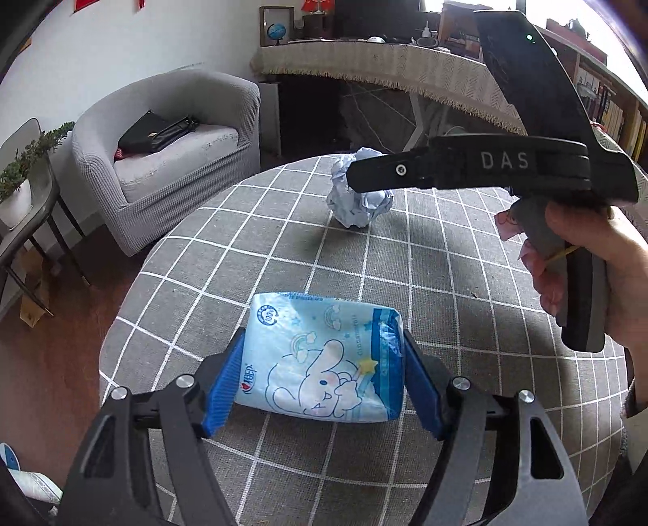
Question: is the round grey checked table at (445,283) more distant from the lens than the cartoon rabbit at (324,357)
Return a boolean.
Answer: true

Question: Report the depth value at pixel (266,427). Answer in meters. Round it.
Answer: 0.10 m

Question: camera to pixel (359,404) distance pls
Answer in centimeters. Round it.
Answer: 9 cm

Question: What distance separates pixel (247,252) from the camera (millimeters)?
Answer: 169 mm

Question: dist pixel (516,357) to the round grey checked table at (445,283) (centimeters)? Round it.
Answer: 7 cm

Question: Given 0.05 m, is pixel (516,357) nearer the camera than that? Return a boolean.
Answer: false

